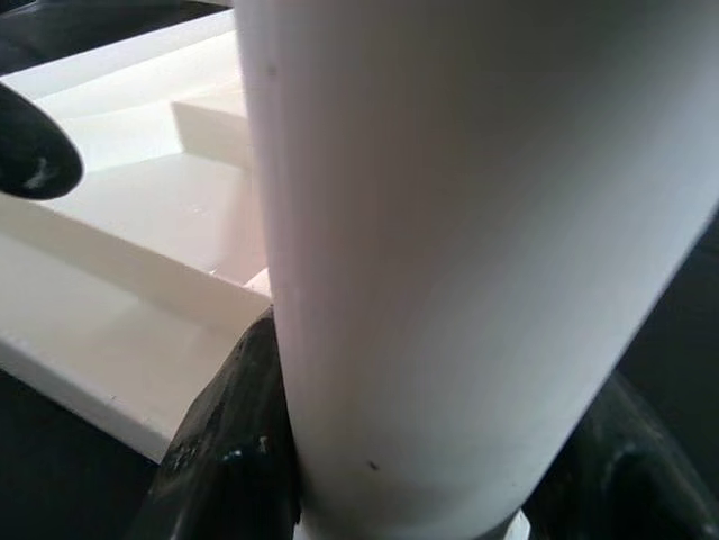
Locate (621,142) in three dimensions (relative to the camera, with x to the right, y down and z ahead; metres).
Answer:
(0.024, -0.011, 0.041)

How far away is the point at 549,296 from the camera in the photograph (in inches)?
1.97

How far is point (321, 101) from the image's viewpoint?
0.147ft

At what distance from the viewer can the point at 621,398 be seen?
6.1 centimetres

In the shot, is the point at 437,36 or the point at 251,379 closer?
the point at 437,36

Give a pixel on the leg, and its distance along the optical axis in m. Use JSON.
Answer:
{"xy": [448, 258], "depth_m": 0.048}

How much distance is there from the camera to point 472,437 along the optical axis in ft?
0.173

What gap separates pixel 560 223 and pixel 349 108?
24mm

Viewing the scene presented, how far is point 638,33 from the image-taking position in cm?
3.6

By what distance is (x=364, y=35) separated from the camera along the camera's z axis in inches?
1.54

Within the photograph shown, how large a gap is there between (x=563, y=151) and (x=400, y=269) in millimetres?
20

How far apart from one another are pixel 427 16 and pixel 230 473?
0.055 metres

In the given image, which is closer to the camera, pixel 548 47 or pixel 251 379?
pixel 548 47

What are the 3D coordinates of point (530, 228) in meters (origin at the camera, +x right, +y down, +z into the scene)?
(0.017, -0.003, 0.046)

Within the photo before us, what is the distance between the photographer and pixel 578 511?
0.058m

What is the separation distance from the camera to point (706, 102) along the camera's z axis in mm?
40

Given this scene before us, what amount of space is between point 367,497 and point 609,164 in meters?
0.049
